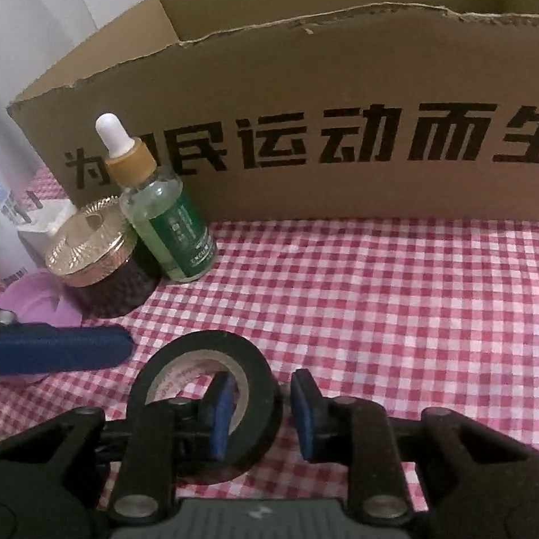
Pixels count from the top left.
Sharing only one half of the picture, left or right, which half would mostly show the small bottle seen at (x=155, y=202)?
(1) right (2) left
2
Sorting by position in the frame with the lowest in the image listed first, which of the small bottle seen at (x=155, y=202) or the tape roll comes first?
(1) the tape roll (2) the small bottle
1
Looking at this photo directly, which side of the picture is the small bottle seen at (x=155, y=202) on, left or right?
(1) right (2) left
2
